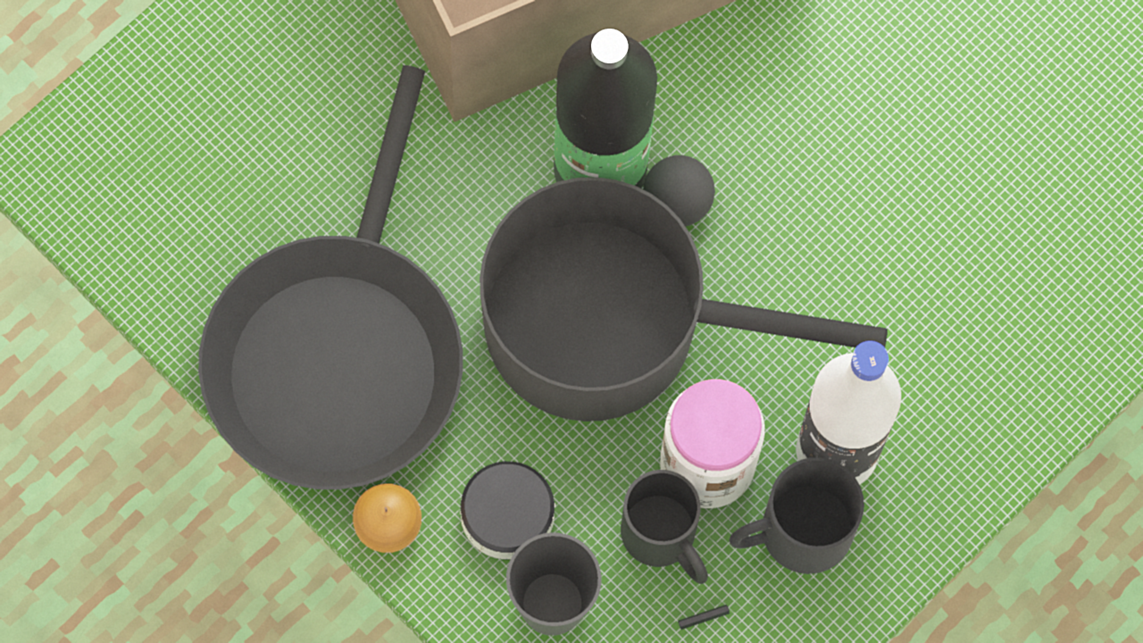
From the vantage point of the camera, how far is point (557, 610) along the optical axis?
311.6 centimetres

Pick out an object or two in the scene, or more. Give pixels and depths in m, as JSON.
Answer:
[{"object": "cup", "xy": [554, 582], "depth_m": 3.123}]

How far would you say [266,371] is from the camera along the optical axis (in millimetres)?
3175

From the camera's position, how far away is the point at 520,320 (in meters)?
3.194

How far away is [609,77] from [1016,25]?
0.512 meters

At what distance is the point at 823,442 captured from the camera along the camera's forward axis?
3.030 meters

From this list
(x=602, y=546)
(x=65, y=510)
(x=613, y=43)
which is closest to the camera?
(x=613, y=43)

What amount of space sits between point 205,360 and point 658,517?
43.5 centimetres

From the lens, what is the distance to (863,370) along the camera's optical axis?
2876mm

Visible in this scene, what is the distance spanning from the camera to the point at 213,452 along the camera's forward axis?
404.1 cm

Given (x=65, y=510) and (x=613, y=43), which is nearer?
(x=613, y=43)

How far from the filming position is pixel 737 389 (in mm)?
3035

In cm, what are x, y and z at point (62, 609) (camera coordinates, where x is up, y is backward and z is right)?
(-33.1, -398.4, -58.6)

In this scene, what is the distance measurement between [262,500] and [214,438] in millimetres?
95

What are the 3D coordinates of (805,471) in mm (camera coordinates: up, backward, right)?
(-134, -3097, 210)

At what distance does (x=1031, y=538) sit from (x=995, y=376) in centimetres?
87.5

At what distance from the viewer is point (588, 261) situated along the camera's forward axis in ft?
10.535

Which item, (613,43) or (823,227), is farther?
(823,227)
